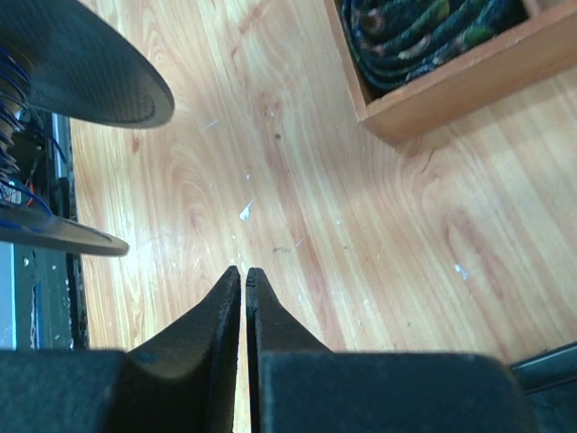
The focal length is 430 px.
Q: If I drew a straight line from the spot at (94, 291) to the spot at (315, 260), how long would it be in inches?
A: approximately 10.4in
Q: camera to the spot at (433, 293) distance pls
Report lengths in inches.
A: approximately 9.6in
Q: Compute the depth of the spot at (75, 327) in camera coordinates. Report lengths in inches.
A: approximately 17.6in
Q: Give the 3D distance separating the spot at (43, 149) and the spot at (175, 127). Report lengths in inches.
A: approximately 9.7in
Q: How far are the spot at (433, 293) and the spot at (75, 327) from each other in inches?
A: approximately 14.8in
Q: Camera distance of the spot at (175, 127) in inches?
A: approximately 15.8in
